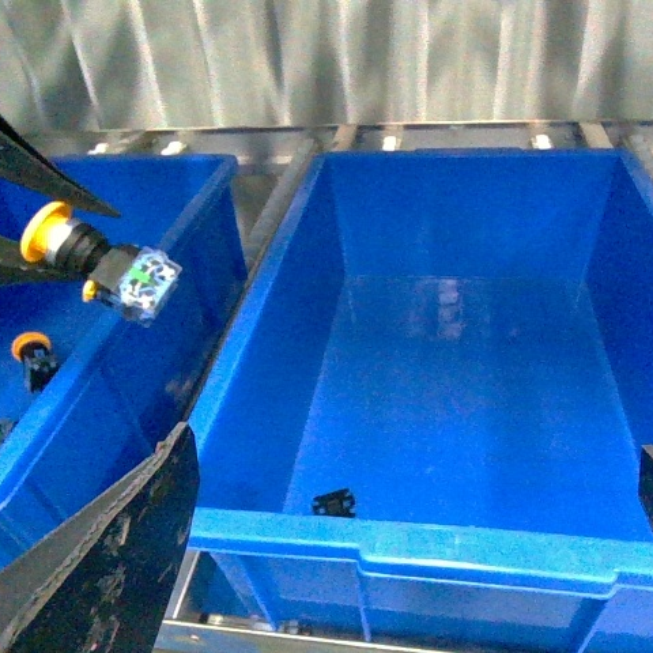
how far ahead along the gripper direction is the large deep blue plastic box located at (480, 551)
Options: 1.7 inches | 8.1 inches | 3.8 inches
3.8 inches
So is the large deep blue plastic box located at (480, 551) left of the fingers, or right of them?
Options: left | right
right
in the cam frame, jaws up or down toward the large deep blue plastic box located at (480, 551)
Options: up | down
down
